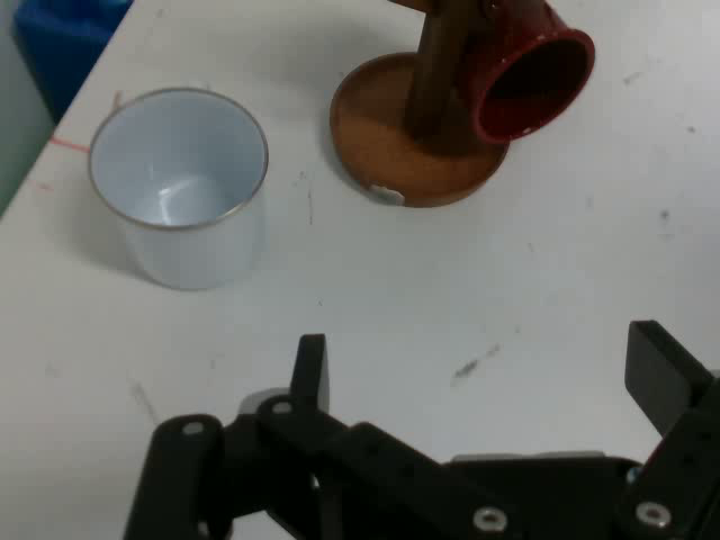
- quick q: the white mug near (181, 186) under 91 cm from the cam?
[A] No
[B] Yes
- B
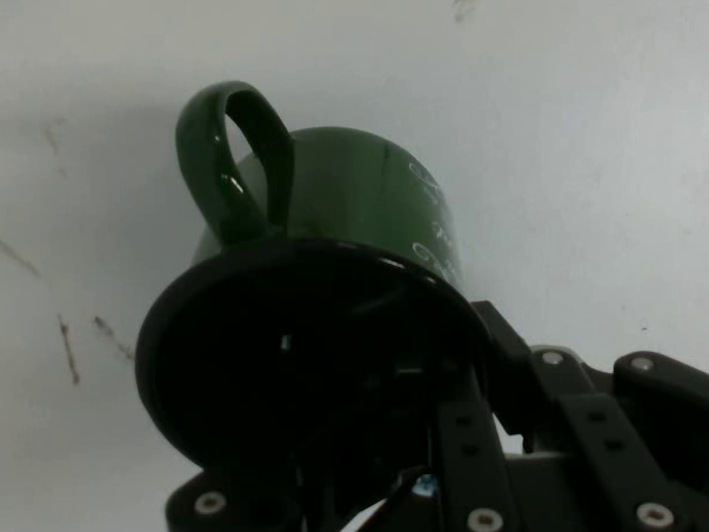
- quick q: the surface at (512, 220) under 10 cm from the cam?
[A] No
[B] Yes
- A
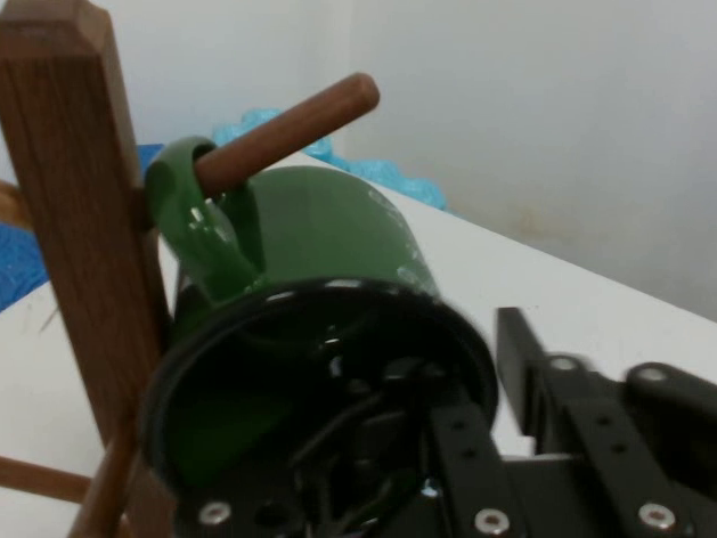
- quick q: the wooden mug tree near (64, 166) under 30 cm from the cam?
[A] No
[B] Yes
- B
